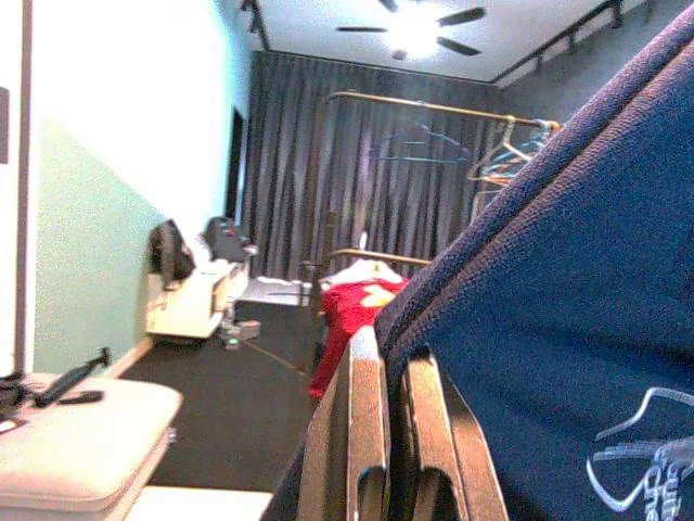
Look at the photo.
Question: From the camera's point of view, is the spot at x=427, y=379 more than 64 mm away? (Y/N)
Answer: Y.

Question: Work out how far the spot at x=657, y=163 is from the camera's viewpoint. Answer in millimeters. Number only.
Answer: 100

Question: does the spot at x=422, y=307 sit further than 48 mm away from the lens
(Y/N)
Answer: Y.

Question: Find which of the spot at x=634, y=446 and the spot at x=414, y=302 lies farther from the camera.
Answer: spot at x=634, y=446

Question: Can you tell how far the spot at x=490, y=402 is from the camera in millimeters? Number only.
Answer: 115

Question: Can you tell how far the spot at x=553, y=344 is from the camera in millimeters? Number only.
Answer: 117

